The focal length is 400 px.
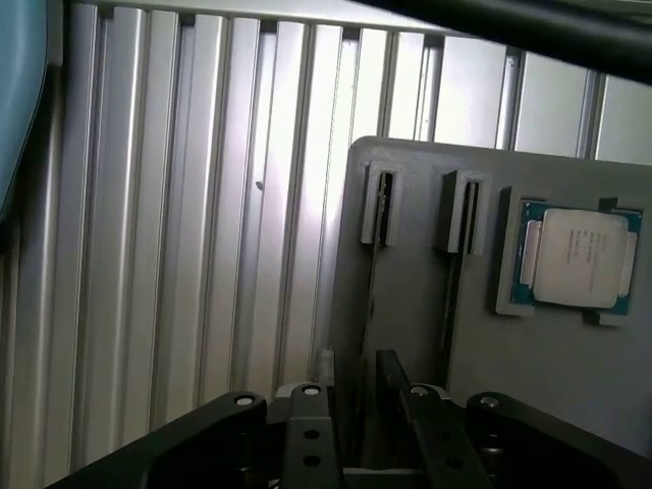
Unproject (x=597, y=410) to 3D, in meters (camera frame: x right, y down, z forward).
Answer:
(0.132, 0.078, 0.192)

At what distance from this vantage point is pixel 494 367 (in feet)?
0.630

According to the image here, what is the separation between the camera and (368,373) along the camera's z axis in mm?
190

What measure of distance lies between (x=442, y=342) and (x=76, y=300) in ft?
0.603

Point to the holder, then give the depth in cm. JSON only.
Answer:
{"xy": [408, 306], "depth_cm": 19.1}

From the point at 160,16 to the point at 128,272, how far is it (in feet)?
0.417

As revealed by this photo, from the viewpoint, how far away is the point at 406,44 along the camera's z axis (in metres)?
0.193

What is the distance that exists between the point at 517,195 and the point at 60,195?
22.0 cm

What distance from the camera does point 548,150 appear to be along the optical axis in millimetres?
192

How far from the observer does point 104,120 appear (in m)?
0.197

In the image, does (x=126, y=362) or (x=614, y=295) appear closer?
(x=614, y=295)

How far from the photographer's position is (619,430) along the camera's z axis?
0.632 ft

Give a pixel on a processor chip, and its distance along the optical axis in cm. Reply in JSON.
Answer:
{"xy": [575, 255], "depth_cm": 17.5}

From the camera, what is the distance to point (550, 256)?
0.575 ft

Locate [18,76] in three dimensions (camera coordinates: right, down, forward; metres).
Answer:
(-0.125, -0.070, 0.162)

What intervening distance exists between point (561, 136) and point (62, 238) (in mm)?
252

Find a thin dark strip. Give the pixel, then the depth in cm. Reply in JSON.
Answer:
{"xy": [374, 275], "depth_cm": 18.3}

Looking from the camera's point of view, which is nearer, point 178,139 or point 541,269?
point 541,269

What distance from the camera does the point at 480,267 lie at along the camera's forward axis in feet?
0.621
